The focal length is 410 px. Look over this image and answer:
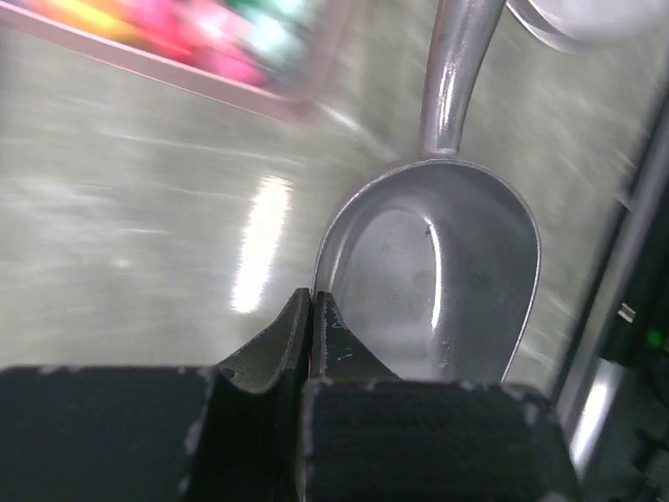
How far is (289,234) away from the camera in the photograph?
216 millimetres

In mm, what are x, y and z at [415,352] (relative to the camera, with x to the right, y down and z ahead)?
(37, 44, 181)

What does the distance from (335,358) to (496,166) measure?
165mm

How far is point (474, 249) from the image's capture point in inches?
6.42

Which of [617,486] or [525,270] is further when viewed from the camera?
[617,486]

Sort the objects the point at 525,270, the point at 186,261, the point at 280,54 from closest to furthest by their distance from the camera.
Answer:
1. the point at 525,270
2. the point at 280,54
3. the point at 186,261

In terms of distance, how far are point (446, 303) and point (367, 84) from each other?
0.12 metres

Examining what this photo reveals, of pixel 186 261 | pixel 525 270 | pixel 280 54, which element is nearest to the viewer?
pixel 525 270

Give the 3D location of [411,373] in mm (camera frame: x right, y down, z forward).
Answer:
(34, 53, 180)

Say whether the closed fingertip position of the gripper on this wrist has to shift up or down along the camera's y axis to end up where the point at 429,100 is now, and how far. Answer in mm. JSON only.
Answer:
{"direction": "up", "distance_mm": 68}

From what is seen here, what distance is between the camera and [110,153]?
21.2 cm

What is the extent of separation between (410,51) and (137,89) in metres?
0.14

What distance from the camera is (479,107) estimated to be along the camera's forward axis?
8.18 inches

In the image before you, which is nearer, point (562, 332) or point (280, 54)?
point (280, 54)

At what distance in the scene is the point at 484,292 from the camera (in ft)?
0.54

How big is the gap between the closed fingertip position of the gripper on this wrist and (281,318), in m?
0.04

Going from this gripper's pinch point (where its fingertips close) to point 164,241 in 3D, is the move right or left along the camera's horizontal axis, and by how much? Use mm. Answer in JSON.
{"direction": "left", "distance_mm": 84}

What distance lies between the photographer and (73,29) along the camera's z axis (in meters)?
0.19

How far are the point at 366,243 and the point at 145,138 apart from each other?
13.2cm

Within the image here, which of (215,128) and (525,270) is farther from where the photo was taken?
(215,128)

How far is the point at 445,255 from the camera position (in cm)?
17.1

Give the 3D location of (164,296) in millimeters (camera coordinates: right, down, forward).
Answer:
(-91, 23, 221)

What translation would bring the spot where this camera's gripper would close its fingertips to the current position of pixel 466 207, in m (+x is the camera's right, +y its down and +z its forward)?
(0.056, -0.035, 0.003)

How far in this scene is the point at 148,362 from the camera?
0.23 m

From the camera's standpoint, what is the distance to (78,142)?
212 millimetres

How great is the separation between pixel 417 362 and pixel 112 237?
169 mm

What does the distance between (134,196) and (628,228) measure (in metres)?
0.26
